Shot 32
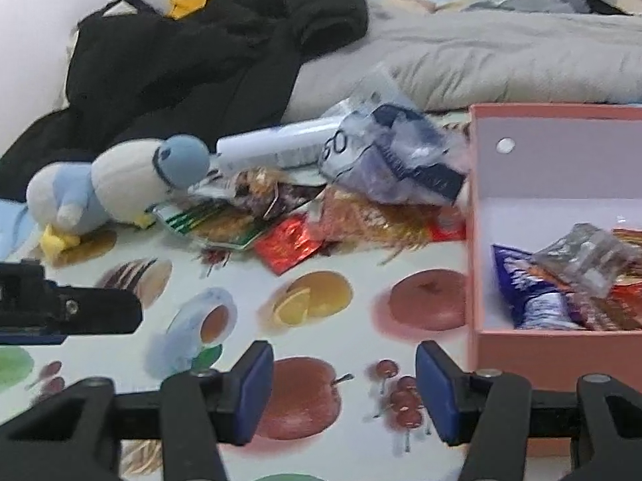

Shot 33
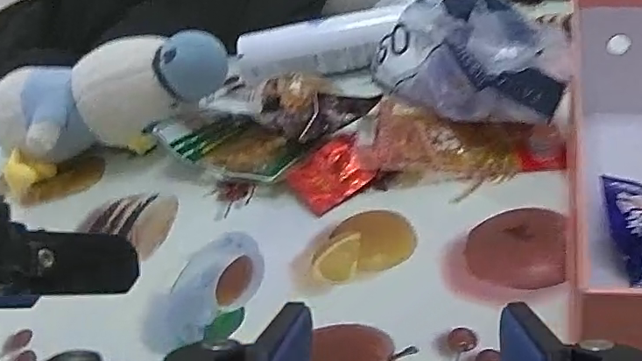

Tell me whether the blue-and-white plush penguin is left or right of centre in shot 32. left
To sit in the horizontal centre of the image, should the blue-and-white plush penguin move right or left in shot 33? right
